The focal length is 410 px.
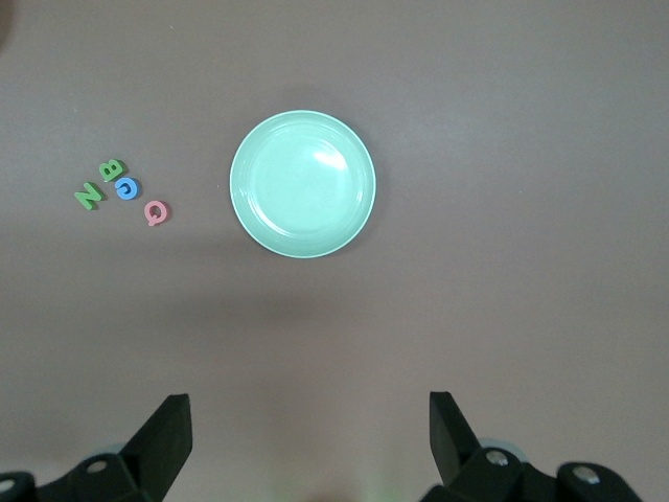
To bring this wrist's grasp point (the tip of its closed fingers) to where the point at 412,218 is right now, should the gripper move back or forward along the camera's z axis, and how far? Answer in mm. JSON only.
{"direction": "forward", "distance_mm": 413}

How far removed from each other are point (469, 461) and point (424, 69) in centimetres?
53.6

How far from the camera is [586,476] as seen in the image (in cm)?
9.3

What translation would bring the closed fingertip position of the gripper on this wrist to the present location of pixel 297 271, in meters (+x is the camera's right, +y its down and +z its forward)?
(-0.047, -0.032, 0.432)

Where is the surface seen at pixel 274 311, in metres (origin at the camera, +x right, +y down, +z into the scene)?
(-0.094, 0.088, 0.608)

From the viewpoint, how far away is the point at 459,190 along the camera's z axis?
568mm

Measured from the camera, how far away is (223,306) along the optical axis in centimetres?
60.9

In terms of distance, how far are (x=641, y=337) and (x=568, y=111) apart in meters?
0.350

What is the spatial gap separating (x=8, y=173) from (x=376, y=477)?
72.9cm

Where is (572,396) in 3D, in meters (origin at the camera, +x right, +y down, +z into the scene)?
(0.361, 0.221, 0.615)

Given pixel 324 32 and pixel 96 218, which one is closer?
pixel 324 32

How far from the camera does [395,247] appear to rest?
0.585 metres

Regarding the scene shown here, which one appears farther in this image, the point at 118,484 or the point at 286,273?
the point at 286,273

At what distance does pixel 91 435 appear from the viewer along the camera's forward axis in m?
0.656

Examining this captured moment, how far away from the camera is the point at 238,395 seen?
0.634 meters

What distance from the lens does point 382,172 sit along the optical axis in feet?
1.859

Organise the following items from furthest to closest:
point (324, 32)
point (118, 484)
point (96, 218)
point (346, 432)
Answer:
point (346, 432) > point (96, 218) > point (324, 32) > point (118, 484)

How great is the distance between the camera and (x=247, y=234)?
58.9 centimetres

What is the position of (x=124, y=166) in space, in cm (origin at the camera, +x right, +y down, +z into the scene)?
(-30.4, -12.3, 57.7)

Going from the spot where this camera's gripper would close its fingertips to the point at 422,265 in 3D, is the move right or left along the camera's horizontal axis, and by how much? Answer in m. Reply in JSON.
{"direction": "right", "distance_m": 0.135}

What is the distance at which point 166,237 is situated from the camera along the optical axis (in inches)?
23.37

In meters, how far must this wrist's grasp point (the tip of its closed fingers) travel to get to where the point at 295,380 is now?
0.485

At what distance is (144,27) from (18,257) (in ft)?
1.279

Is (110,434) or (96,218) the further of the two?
(110,434)

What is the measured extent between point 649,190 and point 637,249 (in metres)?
0.083

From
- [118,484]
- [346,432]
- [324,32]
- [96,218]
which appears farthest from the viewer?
[346,432]

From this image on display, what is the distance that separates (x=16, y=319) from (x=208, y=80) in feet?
1.565
